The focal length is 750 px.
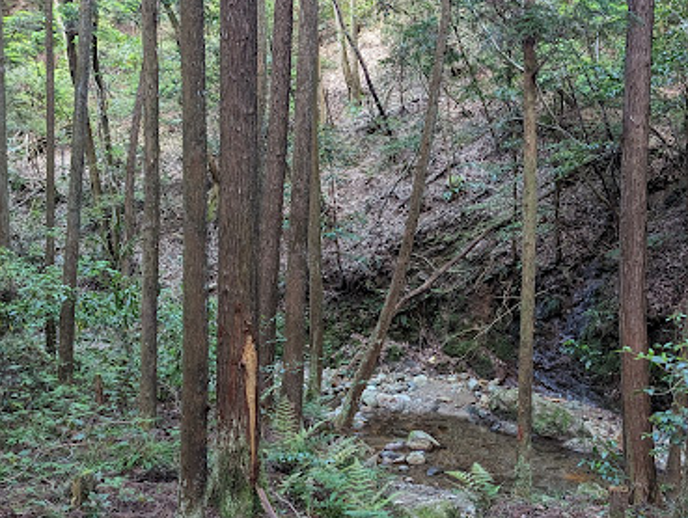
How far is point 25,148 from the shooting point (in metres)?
22.9

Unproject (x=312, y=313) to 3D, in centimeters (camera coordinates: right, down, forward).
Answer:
(-46, 85, 1155)

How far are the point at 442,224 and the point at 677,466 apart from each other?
32.1 feet

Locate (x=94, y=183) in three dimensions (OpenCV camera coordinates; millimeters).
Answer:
(-6012, -1802, 19262)

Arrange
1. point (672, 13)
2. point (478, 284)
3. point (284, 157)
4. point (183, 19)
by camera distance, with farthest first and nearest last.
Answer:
point (478, 284)
point (672, 13)
point (284, 157)
point (183, 19)

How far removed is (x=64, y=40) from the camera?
1954cm

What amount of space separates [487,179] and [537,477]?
7958 millimetres

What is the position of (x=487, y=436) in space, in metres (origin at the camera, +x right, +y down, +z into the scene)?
(2.36, 2.92, 12.05)

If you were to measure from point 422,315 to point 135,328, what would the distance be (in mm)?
6040

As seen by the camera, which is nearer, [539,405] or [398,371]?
[539,405]

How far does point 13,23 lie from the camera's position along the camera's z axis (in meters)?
19.2

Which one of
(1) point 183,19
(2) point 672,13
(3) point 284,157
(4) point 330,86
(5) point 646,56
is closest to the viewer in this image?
(1) point 183,19

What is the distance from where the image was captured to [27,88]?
20805 millimetres

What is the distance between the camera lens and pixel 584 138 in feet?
43.9

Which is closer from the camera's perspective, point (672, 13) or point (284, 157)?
point (284, 157)

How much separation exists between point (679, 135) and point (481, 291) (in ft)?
17.0

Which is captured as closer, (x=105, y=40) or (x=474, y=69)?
(x=474, y=69)

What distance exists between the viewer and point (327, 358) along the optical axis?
16.0m

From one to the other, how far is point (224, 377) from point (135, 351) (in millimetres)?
7995

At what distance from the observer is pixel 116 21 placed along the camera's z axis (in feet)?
63.8

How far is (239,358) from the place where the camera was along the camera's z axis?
5792 mm

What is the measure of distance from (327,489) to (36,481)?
8.19ft

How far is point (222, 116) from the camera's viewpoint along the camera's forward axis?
560cm
